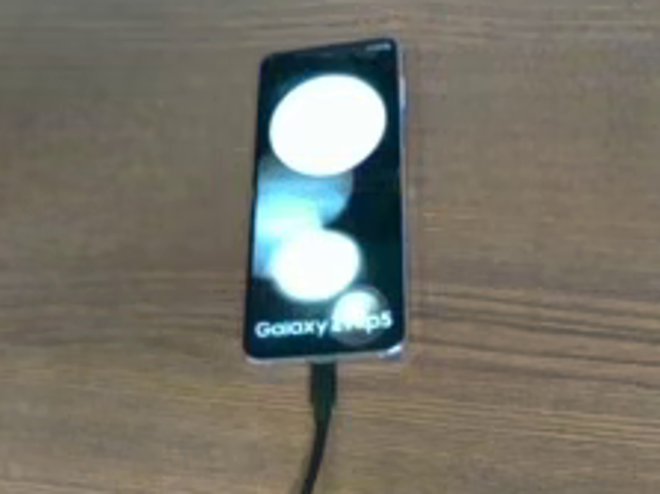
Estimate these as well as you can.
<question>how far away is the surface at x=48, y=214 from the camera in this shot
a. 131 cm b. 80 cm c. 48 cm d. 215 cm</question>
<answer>c</answer>
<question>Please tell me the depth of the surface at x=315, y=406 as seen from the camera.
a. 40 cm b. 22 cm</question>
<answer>a</answer>
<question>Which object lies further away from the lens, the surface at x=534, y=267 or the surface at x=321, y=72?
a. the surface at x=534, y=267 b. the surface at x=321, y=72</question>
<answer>b</answer>
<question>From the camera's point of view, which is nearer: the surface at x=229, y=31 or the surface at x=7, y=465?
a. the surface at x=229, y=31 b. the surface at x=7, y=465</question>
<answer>b</answer>
